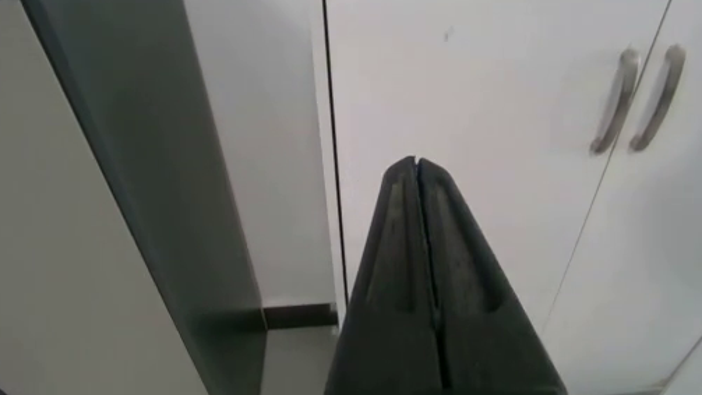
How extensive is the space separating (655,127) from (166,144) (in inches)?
15.84

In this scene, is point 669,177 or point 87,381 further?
point 87,381

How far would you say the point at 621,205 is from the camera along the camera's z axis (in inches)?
14.58

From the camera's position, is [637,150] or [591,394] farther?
[591,394]

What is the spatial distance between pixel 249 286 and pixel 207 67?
0.361 metres

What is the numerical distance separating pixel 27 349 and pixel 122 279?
0.546 ft

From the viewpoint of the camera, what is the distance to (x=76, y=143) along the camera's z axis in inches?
12.31

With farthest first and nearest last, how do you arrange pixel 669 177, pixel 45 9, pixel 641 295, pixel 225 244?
pixel 225 244
pixel 641 295
pixel 669 177
pixel 45 9

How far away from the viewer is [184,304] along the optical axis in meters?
0.463

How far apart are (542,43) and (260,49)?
33.1 cm

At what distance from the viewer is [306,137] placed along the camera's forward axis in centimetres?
59.4

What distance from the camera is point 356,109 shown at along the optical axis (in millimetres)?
302

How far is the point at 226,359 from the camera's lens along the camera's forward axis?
60.3 cm

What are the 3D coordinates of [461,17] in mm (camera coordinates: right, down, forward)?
(65, -105, 261)

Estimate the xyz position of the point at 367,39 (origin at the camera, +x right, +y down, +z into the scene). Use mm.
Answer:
(10, -94, 271)

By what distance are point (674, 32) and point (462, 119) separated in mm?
141

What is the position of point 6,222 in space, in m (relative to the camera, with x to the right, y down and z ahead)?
(-0.260, 0.019, 0.358)

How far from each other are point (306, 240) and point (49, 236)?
399 millimetres

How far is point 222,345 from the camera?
584 mm

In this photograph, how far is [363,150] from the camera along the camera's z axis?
325 millimetres

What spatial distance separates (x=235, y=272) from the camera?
65.4 cm

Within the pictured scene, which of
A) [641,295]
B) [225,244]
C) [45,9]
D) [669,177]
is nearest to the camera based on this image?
[45,9]

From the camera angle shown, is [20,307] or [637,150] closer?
[637,150]
